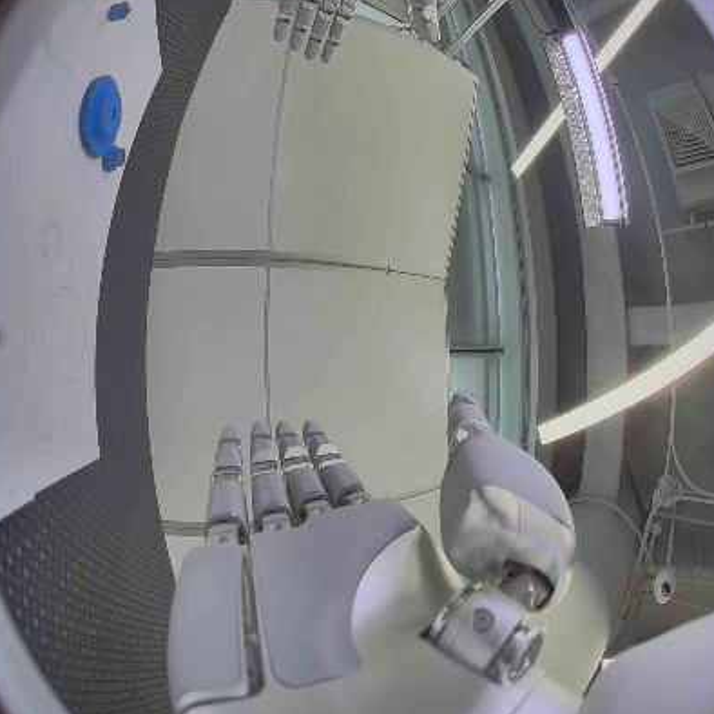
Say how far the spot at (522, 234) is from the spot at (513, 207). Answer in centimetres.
About 19 cm
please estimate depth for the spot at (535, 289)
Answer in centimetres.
About 141 cm
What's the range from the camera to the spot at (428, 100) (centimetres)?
About 78 cm
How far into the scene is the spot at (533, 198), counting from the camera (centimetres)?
About 139 cm
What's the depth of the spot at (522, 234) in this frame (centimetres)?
About 146 cm
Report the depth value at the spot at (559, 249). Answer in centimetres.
About 135 cm
